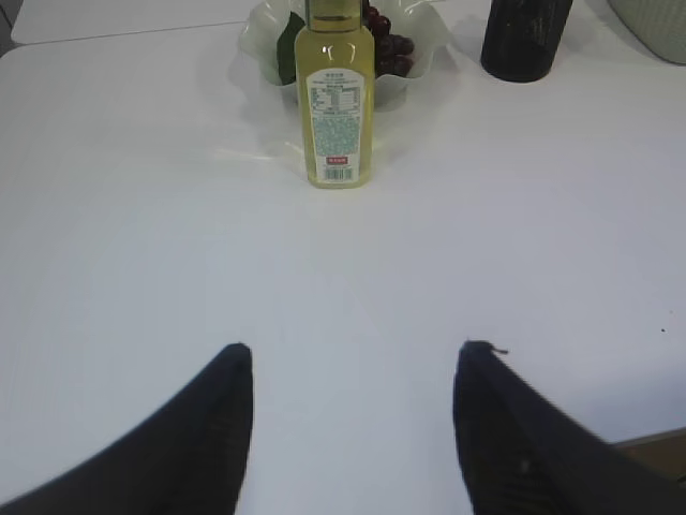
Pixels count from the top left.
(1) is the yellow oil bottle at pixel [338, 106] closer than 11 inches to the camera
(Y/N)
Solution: N.
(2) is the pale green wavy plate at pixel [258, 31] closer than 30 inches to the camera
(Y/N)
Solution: Y.
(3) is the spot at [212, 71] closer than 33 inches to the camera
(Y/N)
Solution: Y.
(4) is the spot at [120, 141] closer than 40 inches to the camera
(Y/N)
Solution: Y.
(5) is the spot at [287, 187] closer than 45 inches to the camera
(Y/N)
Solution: Y.
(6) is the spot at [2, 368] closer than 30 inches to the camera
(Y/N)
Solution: Y.
